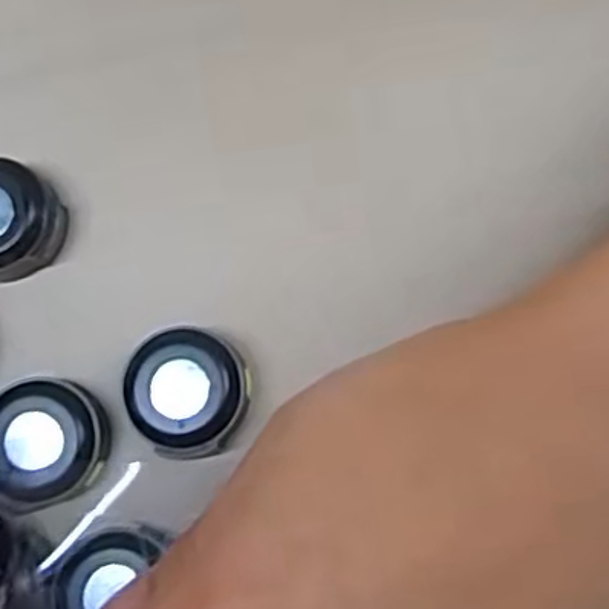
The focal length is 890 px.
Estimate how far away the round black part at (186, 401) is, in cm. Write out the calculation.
Opposite edges: (186, 327), (186, 458)
Real span: about 3.2 cm
Apparent span = 458 - 327 = 131 px
Depth = focal length * real span / apparent span = 890 * 3.2 / 131 = 21.7 cm
